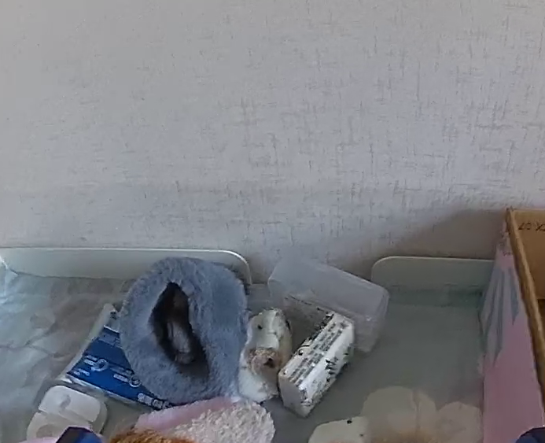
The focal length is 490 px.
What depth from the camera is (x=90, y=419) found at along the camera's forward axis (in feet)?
1.061

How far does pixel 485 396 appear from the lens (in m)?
0.309

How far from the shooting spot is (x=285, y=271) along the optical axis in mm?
402

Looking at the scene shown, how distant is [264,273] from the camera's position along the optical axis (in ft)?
1.405

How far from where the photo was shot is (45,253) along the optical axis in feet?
1.434
